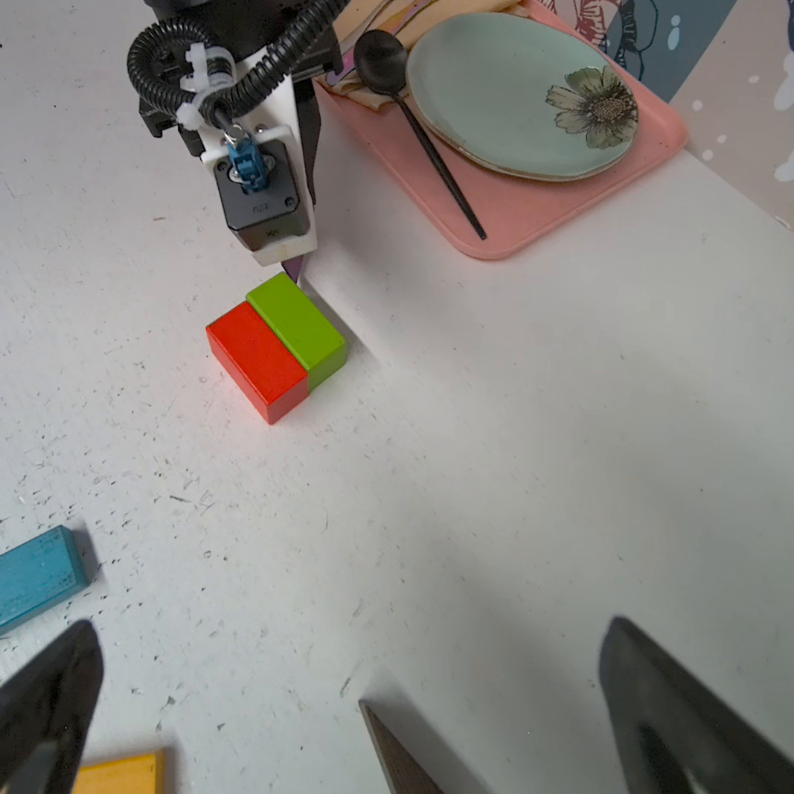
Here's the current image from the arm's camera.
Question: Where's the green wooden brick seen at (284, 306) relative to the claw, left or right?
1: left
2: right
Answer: 1: left

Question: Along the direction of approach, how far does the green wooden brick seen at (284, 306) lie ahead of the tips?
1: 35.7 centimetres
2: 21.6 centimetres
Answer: 2: 21.6 centimetres

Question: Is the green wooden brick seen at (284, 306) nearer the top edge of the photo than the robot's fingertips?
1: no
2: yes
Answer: 2: yes

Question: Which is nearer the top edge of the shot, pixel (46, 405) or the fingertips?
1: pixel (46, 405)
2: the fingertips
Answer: 1: pixel (46, 405)

